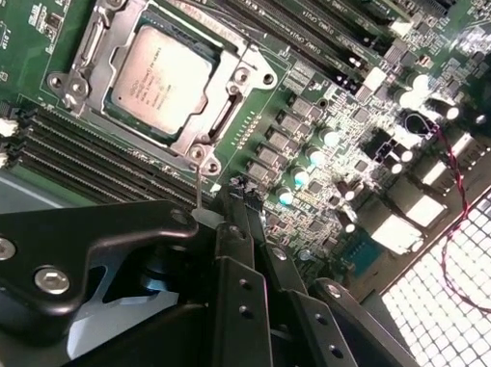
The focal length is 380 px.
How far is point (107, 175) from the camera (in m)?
0.221
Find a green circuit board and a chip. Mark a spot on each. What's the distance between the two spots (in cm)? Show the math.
Green circuit board: pixel (1, 47), depth: about 18.9 cm
Chip: pixel (162, 81), depth: about 18.9 cm
Gap across the image: about 8.3 cm
Depth gap = 18.9 - 18.9 = 0.0 cm
Straight-line distance = sqrt(gap across the image^2 + depth gap^2) = sqrt(8.3^2 + 0.0^2) = 8.3 cm
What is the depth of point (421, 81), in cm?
18.7
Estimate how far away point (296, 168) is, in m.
0.217
